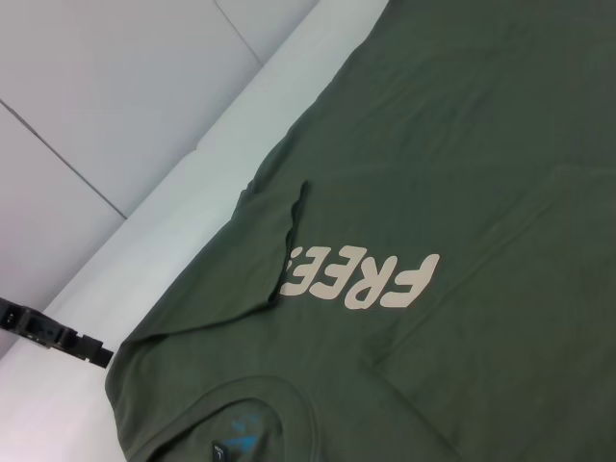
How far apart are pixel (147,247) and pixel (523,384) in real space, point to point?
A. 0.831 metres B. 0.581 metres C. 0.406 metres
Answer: B
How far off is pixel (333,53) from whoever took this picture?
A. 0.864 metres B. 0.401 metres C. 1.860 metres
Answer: A
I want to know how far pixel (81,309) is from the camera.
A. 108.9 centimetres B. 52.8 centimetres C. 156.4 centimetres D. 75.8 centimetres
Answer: D
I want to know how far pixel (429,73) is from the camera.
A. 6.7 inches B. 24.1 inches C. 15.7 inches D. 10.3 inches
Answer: B
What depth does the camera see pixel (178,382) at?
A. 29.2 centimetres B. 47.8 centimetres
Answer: B
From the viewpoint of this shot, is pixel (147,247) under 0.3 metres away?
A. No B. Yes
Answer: A
